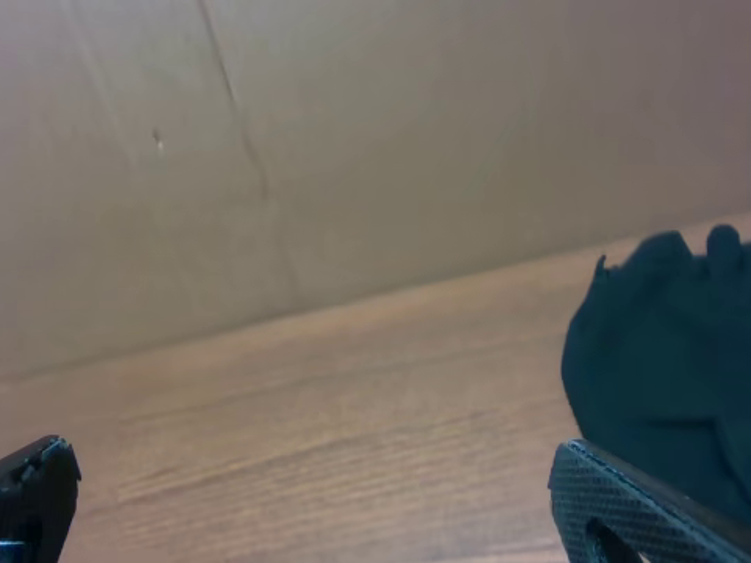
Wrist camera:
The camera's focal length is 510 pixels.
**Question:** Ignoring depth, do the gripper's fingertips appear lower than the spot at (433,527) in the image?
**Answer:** No.

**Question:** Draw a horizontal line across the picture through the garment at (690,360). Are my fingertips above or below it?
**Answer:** Below.

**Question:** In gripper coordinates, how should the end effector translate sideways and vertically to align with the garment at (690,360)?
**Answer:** Right 280 mm / down 139 mm.

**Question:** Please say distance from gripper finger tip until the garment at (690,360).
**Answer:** Approximately 398 mm.

